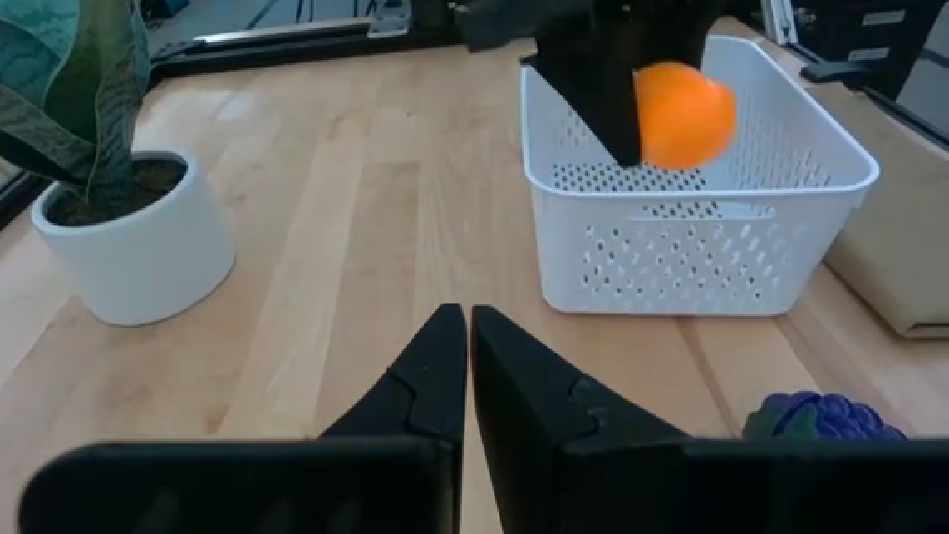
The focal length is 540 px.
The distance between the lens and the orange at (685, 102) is 0.265m.
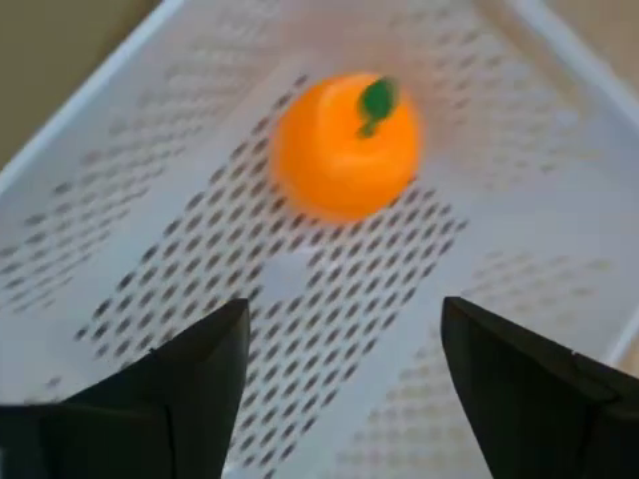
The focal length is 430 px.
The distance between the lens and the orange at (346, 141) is 0.144m.
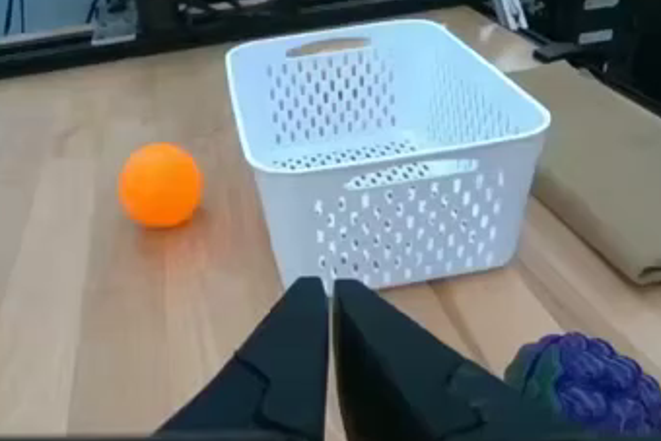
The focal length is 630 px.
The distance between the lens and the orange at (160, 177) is 0.388m.
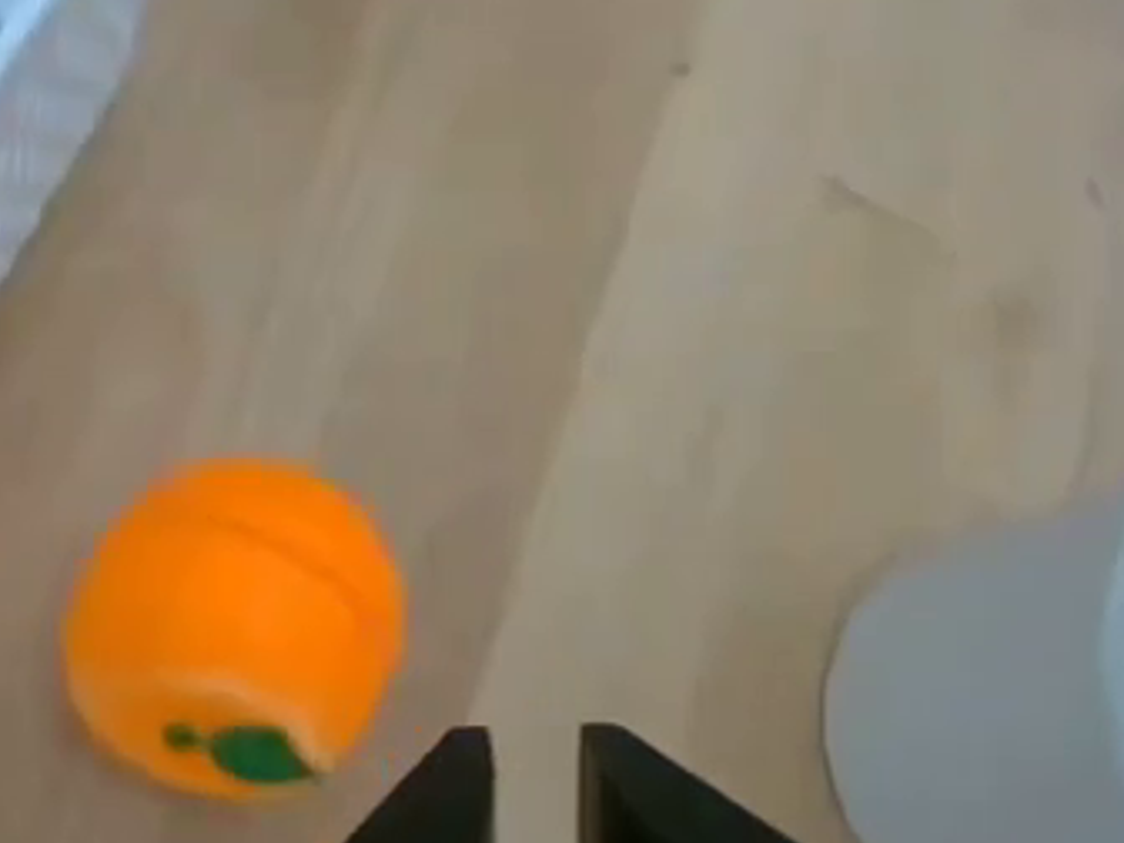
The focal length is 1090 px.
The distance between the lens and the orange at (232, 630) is 0.156m.
